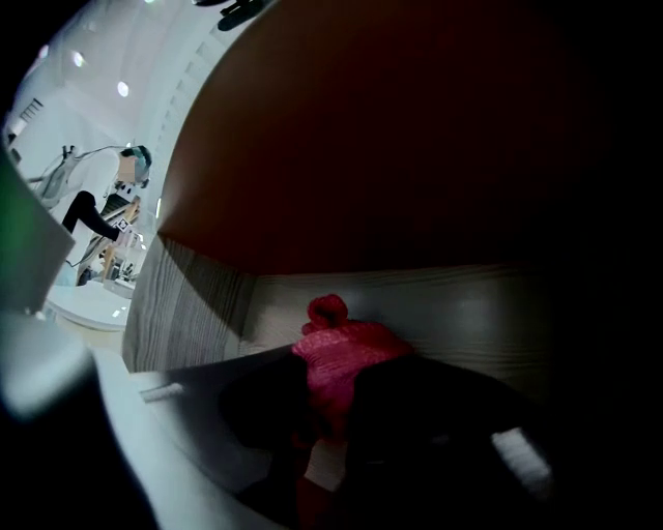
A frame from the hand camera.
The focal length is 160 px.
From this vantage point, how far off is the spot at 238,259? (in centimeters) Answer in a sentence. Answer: The spot at 238,259 is at a depth of 14.8 cm.
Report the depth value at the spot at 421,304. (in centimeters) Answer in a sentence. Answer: In camera coordinates, the spot at 421,304 has a depth of 9.7 cm.
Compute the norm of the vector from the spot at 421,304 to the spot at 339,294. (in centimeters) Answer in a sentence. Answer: From the spot at 421,304 to the spot at 339,294 it is 6.6 cm.
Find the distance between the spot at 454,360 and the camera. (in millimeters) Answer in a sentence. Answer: Looking through the camera, the spot at 454,360 is about 72 mm away.
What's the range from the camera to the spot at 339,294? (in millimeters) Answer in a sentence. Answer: The estimated depth of the spot at 339,294 from the camera is 134 mm.
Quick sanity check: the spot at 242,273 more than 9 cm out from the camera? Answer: Yes
